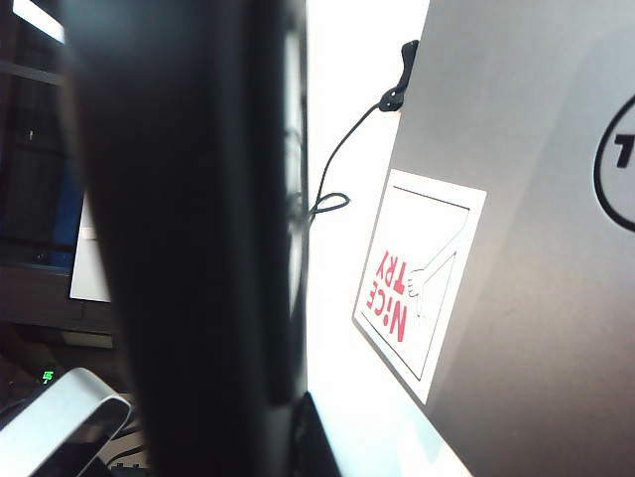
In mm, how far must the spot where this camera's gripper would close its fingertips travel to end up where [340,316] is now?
259

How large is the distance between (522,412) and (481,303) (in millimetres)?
40

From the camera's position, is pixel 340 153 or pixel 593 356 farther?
pixel 340 153

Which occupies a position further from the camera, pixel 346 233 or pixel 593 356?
pixel 346 233

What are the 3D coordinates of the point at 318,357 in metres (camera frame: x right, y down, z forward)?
(-0.004, 0.102, 0.385)

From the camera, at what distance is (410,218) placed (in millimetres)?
228

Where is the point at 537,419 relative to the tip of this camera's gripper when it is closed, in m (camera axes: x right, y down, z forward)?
(0.072, 0.017, 0.038)

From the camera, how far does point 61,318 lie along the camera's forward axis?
371.3 centimetres

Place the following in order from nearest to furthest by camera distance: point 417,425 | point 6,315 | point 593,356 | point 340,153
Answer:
1. point 593,356
2. point 417,425
3. point 340,153
4. point 6,315

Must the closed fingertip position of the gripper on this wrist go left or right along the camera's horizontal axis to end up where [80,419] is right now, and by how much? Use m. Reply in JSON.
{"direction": "left", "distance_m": 0.079}

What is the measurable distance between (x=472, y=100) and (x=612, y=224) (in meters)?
0.092

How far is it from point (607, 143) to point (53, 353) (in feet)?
15.718

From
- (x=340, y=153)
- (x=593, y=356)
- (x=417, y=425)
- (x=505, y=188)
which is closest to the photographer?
(x=593, y=356)

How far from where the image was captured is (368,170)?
35.1cm

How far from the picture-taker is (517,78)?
16.8 centimetres

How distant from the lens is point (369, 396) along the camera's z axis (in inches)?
11.02

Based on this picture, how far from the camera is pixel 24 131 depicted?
12.157ft

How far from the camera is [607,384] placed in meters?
0.115

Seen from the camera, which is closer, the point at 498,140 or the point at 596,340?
the point at 596,340

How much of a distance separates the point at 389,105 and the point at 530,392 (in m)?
0.213

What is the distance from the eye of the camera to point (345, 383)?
320 mm

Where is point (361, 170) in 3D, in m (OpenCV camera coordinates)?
(0.031, -0.054, 0.365)

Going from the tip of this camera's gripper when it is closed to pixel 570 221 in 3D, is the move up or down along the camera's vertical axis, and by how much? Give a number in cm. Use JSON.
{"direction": "up", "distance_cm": 4.2}

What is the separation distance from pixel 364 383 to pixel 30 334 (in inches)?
180.83

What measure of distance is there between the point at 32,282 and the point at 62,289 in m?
0.227

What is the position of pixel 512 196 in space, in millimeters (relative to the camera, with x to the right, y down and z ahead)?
(67, -14, 159)

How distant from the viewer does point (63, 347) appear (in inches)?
160.37
